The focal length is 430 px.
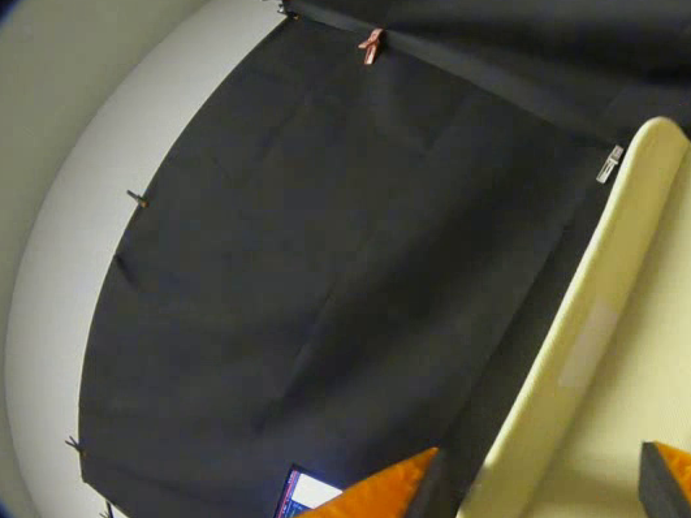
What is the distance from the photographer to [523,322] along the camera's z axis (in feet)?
2.789

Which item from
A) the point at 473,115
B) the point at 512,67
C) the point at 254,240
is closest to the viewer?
the point at 512,67

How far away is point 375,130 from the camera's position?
107.3 cm

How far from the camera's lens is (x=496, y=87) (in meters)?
0.948

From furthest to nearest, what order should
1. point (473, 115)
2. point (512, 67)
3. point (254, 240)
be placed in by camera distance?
point (254, 240) > point (473, 115) > point (512, 67)

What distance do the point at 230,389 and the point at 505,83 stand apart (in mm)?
1128

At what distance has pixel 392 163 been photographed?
3.404 feet

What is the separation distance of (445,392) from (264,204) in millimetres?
711

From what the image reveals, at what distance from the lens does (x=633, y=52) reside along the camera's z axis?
581mm

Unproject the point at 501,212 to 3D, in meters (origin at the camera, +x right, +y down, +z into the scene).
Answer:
(0.348, -0.123, 0.915)

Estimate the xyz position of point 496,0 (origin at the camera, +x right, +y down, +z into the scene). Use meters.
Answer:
(0.239, -0.636, 0.719)

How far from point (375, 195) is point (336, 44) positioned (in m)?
0.615

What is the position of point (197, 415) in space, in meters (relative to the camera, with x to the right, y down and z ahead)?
(-0.485, 0.479, 1.124)

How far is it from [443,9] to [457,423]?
3.632 ft

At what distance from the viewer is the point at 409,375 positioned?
36.73 inches

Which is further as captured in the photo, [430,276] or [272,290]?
[272,290]

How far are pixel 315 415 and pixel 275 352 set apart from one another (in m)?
0.202

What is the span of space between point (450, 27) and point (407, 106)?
259 mm

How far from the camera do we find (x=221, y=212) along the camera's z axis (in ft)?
3.926

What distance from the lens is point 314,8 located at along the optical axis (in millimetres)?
1188

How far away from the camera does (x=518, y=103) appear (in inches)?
36.75

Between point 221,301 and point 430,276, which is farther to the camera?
point 221,301

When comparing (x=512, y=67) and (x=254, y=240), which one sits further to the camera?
(x=254, y=240)
